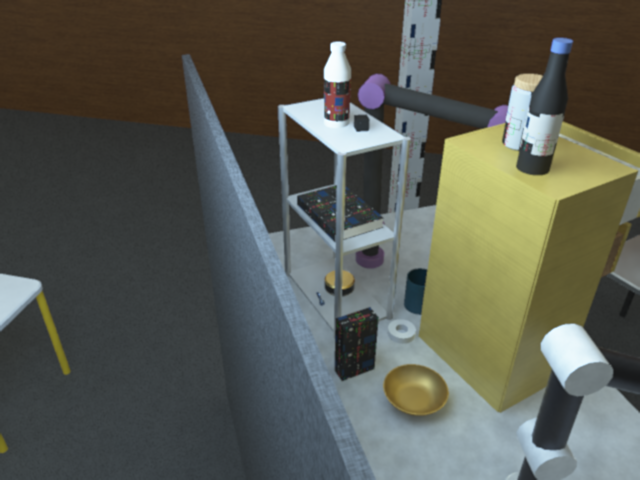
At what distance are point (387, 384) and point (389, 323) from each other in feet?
0.772

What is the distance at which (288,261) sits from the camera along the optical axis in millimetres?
1635

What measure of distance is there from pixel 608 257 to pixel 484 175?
0.347 metres

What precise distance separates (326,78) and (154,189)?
2.616m

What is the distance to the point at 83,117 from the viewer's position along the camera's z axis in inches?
181.04

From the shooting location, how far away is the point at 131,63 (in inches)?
166.94

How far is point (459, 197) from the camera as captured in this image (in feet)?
3.821

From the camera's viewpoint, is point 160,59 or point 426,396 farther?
point 160,59

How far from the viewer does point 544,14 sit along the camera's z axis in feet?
11.162

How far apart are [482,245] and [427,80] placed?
167.6 cm

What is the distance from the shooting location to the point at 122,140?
4.229 m

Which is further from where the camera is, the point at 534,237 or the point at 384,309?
the point at 384,309

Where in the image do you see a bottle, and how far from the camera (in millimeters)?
(337,88), 1222 millimeters

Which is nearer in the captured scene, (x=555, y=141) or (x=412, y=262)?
(x=555, y=141)

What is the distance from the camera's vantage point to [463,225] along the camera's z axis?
117.9cm

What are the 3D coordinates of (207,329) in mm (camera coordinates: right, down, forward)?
(-506, 402, 2545)

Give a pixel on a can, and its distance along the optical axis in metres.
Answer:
(346, 283), 1.567 metres

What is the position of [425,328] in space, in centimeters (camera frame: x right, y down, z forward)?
(26.4, 22.2, 141.9)

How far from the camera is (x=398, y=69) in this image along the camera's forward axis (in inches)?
149.23
